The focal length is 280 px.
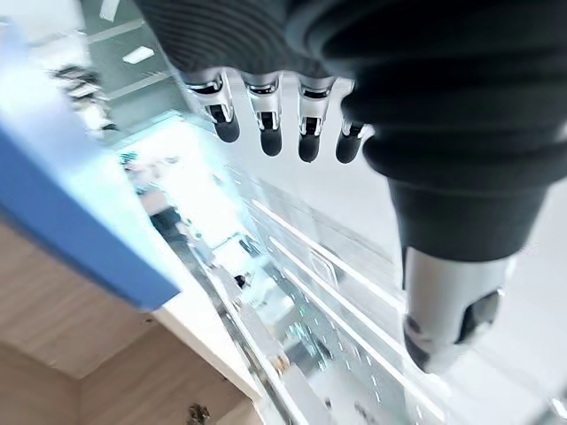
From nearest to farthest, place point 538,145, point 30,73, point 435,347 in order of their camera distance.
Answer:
point 538,145
point 435,347
point 30,73

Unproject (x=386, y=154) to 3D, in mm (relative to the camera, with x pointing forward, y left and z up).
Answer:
(63, -22, 16)

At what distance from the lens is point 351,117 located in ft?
0.214

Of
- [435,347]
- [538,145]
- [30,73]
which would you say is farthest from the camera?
[30,73]

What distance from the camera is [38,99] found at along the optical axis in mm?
293

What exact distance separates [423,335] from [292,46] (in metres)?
0.086

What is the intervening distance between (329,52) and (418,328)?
77mm

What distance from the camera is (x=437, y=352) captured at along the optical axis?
0.265ft

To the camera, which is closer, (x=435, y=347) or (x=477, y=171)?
(x=477, y=171)

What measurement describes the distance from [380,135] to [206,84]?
88mm

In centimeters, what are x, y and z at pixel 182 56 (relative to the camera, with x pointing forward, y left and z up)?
(8.7, 3.4, 5.4)

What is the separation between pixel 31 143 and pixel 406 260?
0.858 ft

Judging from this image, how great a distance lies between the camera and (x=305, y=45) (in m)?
0.065

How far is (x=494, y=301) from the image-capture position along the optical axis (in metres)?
0.071

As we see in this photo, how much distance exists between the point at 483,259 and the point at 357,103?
0.047m

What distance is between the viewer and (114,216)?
293 millimetres

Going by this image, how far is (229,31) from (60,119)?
0.382m

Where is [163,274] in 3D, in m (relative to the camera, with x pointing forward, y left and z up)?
(0.316, 0.144, -0.054)

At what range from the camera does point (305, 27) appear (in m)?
0.062

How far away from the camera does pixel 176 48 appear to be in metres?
0.084

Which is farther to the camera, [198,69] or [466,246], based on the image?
[198,69]

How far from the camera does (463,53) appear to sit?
0.155ft
